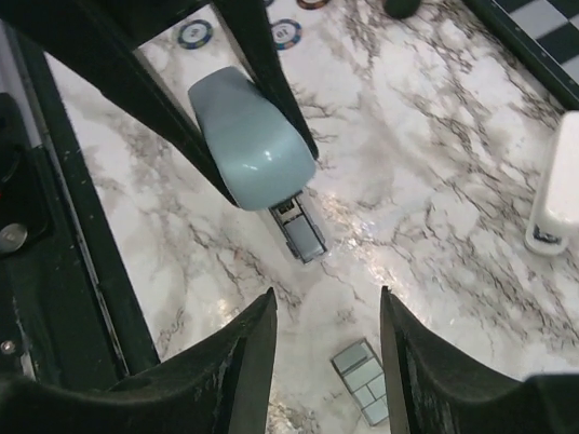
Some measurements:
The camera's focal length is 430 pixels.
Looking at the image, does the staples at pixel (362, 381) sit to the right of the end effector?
Yes.
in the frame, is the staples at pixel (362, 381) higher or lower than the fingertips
Lower.
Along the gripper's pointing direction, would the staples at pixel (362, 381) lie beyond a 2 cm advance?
Yes.
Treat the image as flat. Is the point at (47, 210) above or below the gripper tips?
Above.
